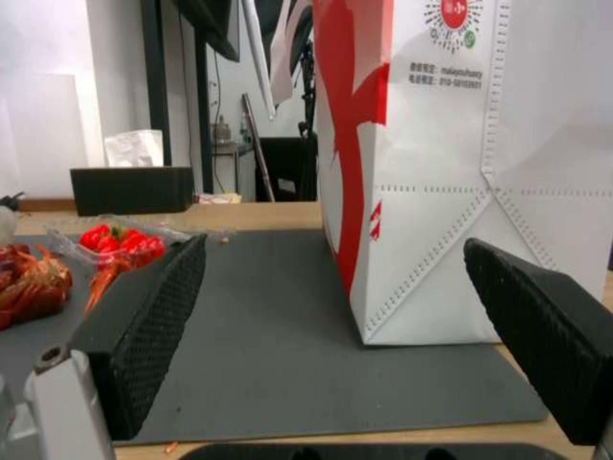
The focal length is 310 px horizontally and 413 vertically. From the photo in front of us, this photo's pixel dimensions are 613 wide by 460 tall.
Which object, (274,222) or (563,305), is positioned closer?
(563,305)

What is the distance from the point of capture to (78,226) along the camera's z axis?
60.3 cm

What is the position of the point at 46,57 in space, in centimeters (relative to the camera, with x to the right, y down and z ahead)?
(-60.1, -30.1, 71.3)

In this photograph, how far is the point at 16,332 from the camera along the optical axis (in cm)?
28.1

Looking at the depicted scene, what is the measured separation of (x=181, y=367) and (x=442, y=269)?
8.11 inches

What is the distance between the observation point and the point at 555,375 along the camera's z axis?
0.079m

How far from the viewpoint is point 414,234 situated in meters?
0.227

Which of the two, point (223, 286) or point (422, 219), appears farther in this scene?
point (223, 286)

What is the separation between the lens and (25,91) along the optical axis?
67.7 centimetres

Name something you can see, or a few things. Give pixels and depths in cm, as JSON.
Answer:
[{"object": "takeout bag", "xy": [447, 159], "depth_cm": 22.0}]

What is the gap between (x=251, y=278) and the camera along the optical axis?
1.239 ft

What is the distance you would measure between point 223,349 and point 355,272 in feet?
0.392

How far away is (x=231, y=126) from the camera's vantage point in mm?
2566

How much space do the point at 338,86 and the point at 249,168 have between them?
7.150 ft

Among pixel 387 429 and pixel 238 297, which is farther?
pixel 238 297

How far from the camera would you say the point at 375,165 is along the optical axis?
0.219m

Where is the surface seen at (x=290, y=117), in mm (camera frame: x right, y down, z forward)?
(-134, -719, 2621)

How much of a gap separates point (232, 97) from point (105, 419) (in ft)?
8.765
